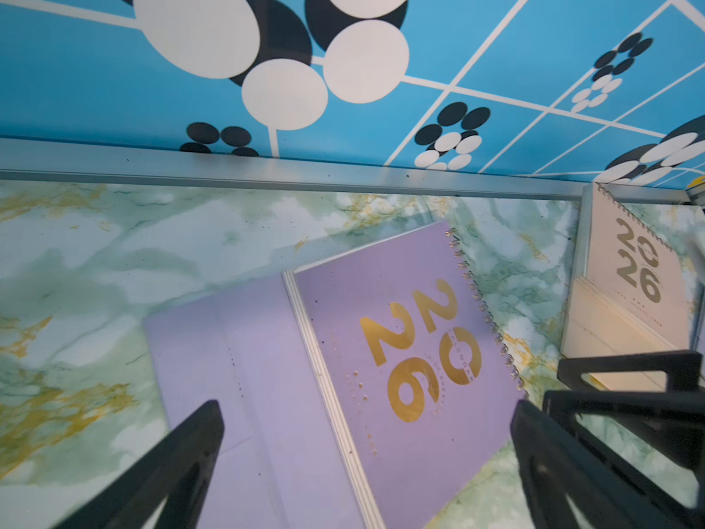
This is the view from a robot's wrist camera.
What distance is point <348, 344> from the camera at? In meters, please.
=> 0.195
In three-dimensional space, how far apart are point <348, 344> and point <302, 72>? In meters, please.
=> 0.167
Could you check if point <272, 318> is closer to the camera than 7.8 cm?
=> No
